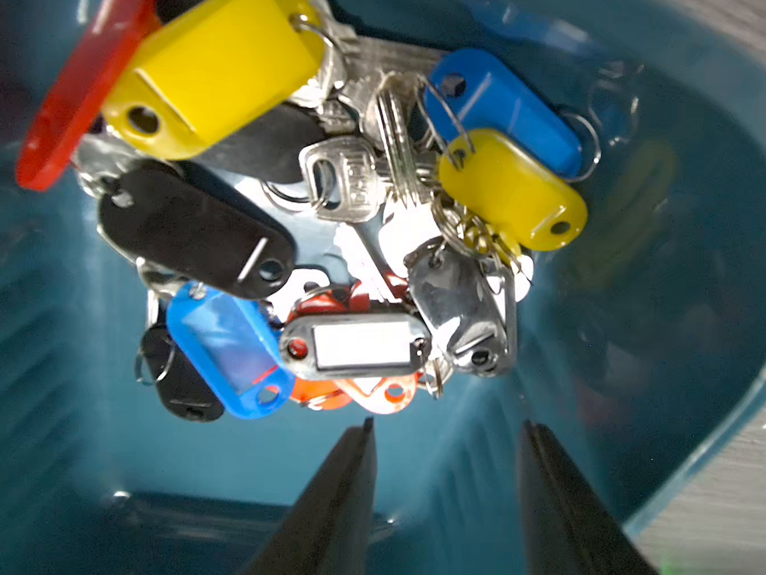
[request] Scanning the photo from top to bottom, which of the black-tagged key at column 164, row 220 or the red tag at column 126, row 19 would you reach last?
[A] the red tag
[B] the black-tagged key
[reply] [B]
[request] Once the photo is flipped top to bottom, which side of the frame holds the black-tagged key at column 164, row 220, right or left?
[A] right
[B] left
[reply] [B]
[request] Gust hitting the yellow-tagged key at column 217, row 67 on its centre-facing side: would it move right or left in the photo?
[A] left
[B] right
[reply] [A]
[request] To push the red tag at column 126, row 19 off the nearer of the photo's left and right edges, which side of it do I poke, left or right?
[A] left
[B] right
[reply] [B]
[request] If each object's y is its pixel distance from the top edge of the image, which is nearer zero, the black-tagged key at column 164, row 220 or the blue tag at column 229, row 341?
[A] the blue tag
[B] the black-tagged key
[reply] [B]
